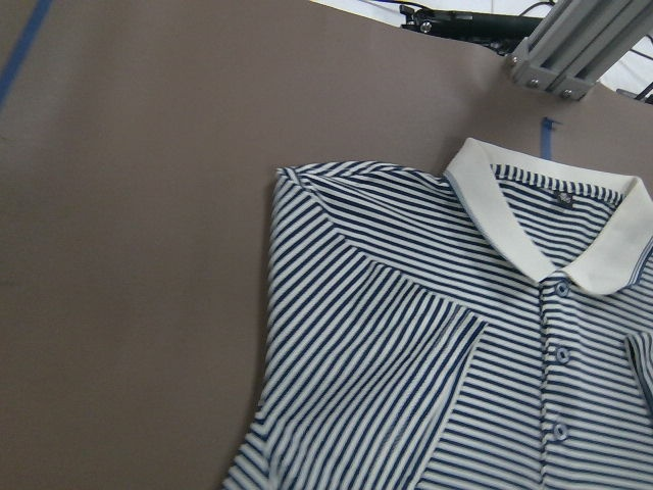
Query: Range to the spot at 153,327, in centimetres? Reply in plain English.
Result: 28 cm or so.
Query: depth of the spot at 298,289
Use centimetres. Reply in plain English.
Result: Looks like 30 cm.
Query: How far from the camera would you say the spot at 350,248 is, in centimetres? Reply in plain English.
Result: Close to 32 cm.
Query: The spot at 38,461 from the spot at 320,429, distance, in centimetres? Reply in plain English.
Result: Somewhere around 15 cm.
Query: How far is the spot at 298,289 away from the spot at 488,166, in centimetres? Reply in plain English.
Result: I get 17 cm.
